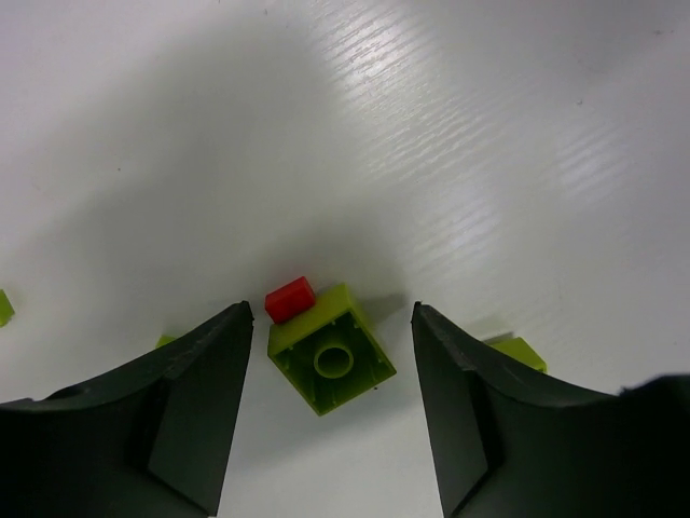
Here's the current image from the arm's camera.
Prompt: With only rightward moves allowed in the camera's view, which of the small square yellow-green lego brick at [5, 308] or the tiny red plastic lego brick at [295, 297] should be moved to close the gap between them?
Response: the small square yellow-green lego brick

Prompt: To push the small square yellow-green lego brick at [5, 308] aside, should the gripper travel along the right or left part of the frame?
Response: left

